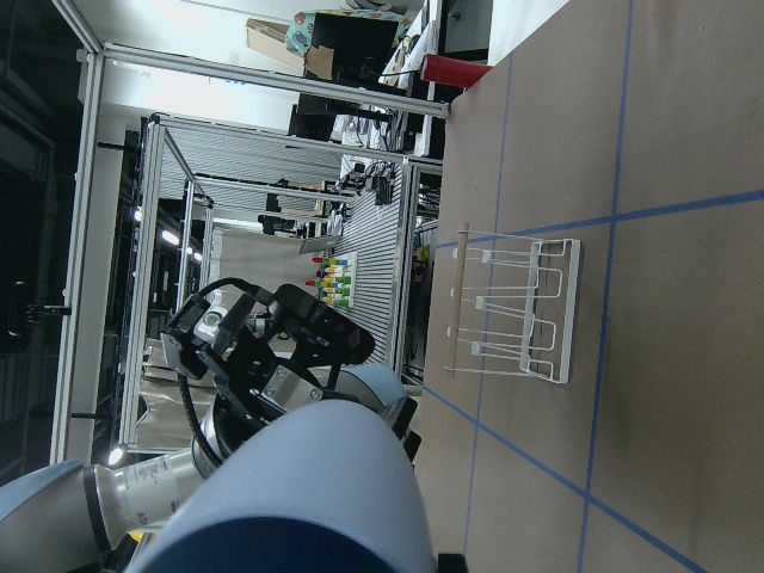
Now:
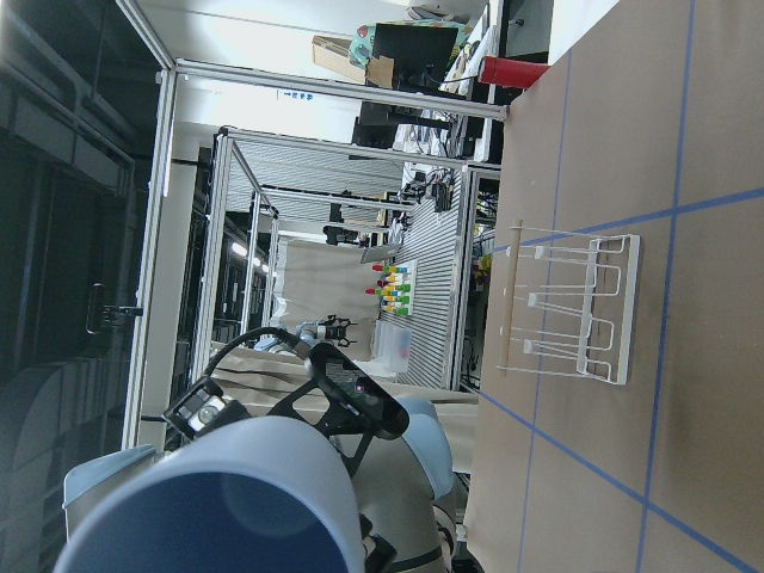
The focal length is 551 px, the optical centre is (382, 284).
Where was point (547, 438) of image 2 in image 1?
[491, 433]
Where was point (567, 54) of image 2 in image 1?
[509, 56]
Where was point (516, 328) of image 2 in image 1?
[462, 329]
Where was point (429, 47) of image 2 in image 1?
[368, 38]
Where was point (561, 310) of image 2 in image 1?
[505, 312]
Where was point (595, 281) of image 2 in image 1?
[537, 282]
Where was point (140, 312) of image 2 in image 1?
[68, 311]
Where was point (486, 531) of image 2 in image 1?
[430, 523]
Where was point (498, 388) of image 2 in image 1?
[443, 385]
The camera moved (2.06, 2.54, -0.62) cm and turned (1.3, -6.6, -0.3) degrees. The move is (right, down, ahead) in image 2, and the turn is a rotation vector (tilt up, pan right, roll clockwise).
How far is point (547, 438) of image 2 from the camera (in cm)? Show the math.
Match in image 1: (491, 433)
Lens distortion: small
Corrected for the turn = (491, 433) rotated by (-1.3, 6.6, 0.3) degrees = (559, 452)
Parallax in y = 452 - 438 = 14 px
Pixels from centre = 452 - 284 = 168 px
Depth = (focal length × move down - pixels from centre × move ahead) / parallax = (551 × 2.54 - 168 × (-0.62)) / 14 = (1399.54 - (-104.16)) / 14 = 1503.7 / 14 = 107.4 cm
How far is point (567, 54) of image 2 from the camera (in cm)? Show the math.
Match in image 1: (509, 56)
Lens distortion: small
Corrected for the turn = (509, 56) rotated by (-1.3, 6.6, 0.3) degrees = (578, 64)
Parallax in x = 578 - 567 = 11 px
Pixels from centre = 578 - 382 = 196 px
Depth = (focal length × move right - pixels from centre × move ahead) / parallax = (551 × 2.06 - 196 × (-0.62)) / 11 = (1135.06 - (-121.52)) / 11 = 1256.58 / 11 = 114.2 cm
